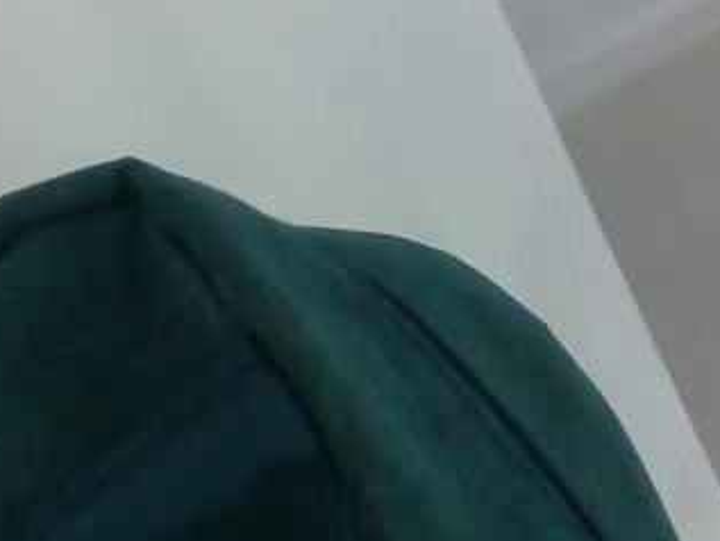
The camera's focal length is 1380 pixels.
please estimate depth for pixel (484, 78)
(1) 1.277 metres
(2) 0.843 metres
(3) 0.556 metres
2
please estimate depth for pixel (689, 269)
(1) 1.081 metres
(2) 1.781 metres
2
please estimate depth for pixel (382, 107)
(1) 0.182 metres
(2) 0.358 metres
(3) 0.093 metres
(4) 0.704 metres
4
